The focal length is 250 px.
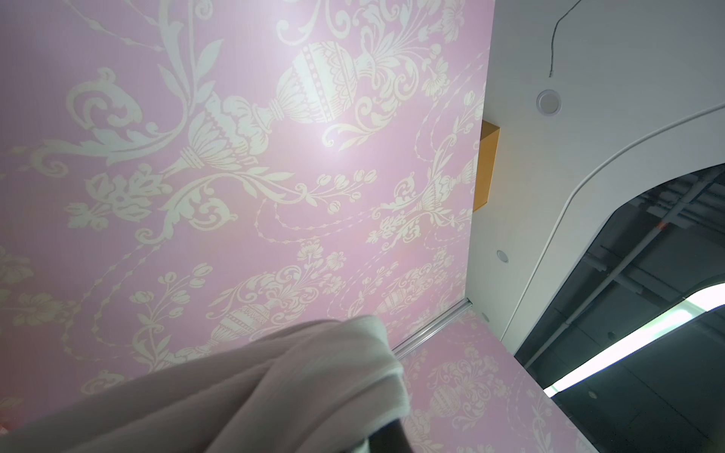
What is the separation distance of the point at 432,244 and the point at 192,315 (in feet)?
1.675

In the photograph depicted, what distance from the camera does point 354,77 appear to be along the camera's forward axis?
0.309 meters

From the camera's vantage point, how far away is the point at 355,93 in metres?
0.322

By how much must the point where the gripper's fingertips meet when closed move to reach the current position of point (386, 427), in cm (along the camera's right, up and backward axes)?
(0.7, 0.5, 3.3)

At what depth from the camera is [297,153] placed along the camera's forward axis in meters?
0.328

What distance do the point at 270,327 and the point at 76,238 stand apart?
1.062ft

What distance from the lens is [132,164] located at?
249 millimetres

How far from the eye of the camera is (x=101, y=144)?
0.231m

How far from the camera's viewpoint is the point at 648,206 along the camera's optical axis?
5.087 ft

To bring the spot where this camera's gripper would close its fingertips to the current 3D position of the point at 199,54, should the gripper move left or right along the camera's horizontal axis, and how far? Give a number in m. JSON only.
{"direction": "left", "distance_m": 0.143}

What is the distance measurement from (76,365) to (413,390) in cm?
84.7

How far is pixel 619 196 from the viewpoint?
4.628ft

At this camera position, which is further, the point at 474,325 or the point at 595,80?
the point at 595,80

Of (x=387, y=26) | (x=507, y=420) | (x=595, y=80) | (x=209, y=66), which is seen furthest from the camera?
(x=595, y=80)

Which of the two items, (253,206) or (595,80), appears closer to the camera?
(253,206)

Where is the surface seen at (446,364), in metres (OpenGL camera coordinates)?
(0.304, -0.465, -0.887)

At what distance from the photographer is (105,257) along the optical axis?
0.285m

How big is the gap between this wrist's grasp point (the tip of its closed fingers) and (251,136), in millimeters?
270

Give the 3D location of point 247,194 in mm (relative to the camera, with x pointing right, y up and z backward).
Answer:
(-144, 33, -327)

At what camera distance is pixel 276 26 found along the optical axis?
24.4cm

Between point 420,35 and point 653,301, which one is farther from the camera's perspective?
point 653,301

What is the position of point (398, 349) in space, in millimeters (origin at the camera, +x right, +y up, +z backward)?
(142, -433, -925)

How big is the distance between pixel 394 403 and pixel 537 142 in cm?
196.2

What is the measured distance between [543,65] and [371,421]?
1.798 metres

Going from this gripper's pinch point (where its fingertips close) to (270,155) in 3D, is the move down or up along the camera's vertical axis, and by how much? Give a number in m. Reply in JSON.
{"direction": "up", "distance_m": 0.127}

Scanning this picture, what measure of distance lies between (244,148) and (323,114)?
10.1 centimetres

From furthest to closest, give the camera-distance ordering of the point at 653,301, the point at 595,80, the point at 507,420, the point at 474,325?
1. the point at 653,301
2. the point at 595,80
3. the point at 474,325
4. the point at 507,420
